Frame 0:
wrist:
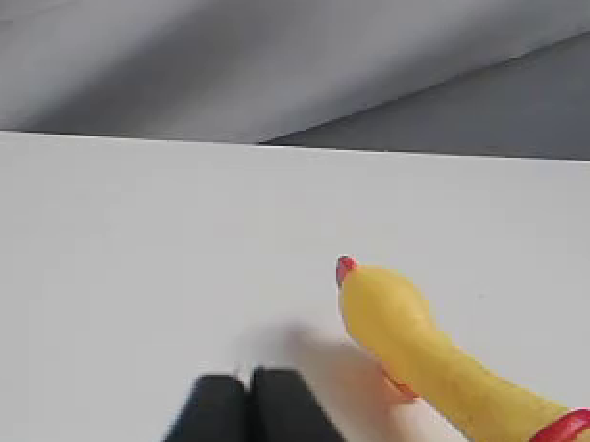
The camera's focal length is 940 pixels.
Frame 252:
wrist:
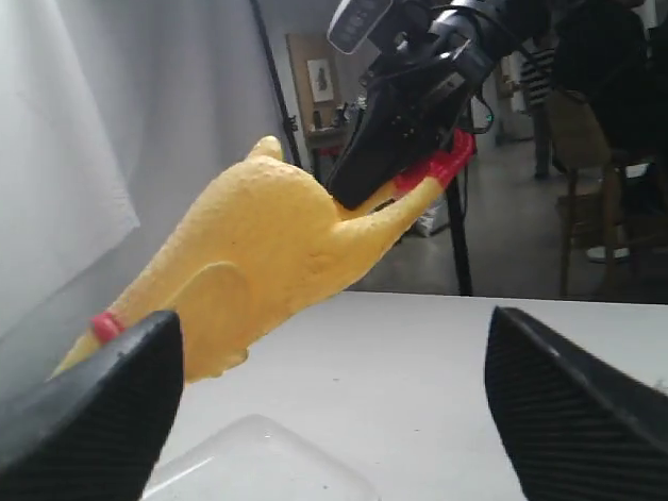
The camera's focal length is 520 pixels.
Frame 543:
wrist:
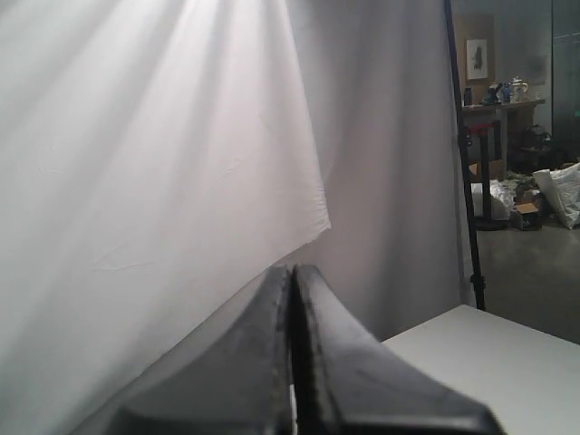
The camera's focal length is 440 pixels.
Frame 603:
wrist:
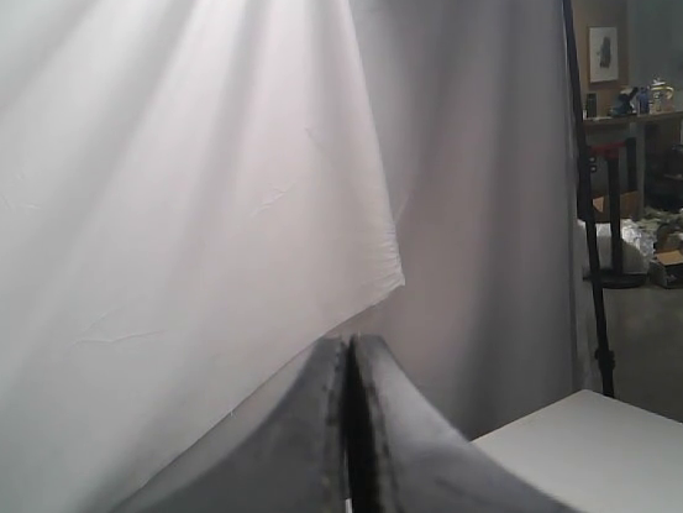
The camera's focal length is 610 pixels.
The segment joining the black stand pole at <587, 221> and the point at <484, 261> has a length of 23 cm.
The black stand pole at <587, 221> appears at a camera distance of 109 cm.
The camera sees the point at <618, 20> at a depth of 328 cm.
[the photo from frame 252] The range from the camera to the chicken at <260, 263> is 26 cm.
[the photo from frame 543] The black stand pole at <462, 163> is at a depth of 108 cm.
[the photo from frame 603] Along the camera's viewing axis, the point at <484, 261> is 101 cm out.
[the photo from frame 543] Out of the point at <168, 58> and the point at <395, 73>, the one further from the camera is the point at <395, 73>.
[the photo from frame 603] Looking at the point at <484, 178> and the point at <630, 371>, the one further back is the point at <630, 371>.
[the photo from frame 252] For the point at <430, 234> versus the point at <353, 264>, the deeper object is the point at <430, 234>.
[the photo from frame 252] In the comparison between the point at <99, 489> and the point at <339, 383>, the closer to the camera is the point at <99, 489>.
